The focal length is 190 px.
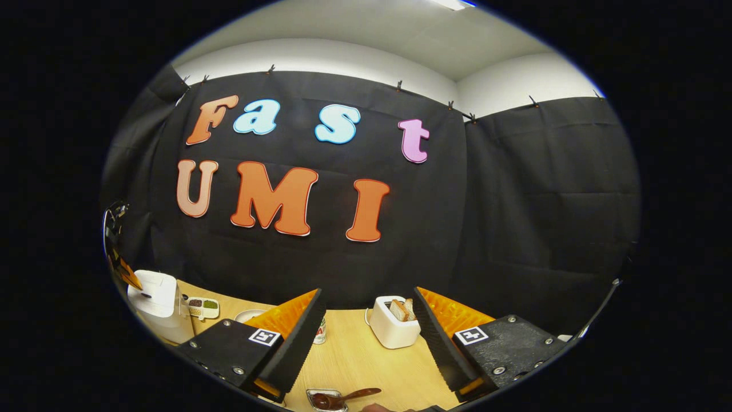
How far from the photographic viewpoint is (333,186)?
76.0 centimetres

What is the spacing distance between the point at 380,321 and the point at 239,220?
2.345 ft

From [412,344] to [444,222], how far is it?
27.62 inches

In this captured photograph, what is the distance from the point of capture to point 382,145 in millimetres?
825

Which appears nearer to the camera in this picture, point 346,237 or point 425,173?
point 346,237

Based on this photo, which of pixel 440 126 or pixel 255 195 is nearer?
pixel 255 195

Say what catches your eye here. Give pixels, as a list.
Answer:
- compartment dish (201, 308)
- brown wooden spoon (349, 395)
- cooker (153, 302)
- small clear container (313, 395)
- table (366, 360)
- small bottle (321, 333)

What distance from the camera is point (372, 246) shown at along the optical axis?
81.5cm

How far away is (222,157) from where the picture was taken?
0.584 meters

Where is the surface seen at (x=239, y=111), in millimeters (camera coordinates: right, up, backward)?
(-605, 527, -581)

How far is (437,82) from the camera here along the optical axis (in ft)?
4.786

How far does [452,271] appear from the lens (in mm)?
907

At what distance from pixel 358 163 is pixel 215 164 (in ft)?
2.181

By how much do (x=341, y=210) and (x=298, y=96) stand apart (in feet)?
2.232

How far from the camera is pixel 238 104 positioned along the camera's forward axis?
57.2 centimetres

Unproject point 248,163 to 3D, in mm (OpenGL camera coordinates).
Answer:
(-506, 226, -636)

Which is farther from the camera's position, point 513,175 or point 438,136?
point 438,136

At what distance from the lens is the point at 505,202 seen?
27.39 inches
